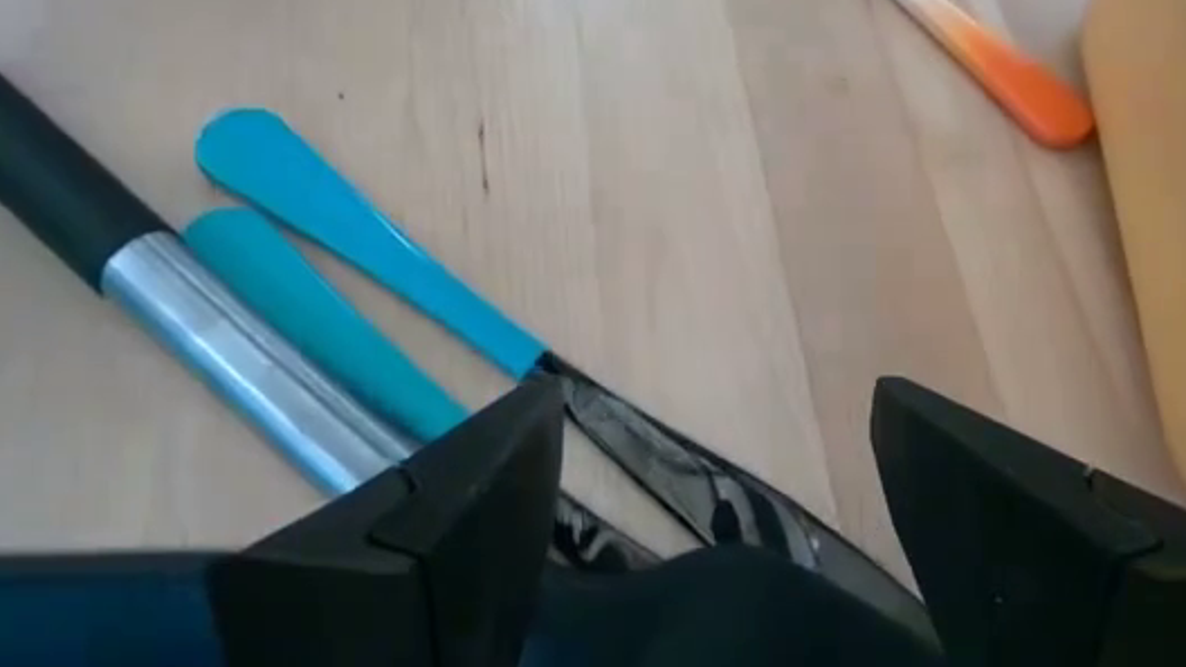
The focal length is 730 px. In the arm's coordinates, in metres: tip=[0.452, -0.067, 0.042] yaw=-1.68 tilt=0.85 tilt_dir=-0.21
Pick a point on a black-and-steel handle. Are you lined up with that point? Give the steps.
Black-and-steel handle: at (77, 198)
Where the gripper would land if lowered straight down: (679, 483)
Gap right in the picture ≈ -0.129 m
Gap up in the picture ≈ 0.050 m
Picture right, in the arm's axes = (cos(yaw), sin(yaw)) = (cos(-1.68), sin(-1.68)) = (-0.109, -0.994)
Picture up, in the arm's axes = (-sin(yaw), cos(yaw)) = (0.994, -0.109)
Move = gap right × picture right + gap up × picture up = -0.129 × (-0.109, -0.994) + 0.050 × (0.994, -0.109) = (0.064, 0.123) m
New position = tip + move = (0.452, -0.067) + (0.064, 0.123) = (0.516, 0.056) m
Length of the move = √(0.064² + 0.123²) = 0.139 m
Lined up (within 0.02 m)? 0.139 ≥ 0.02, so no
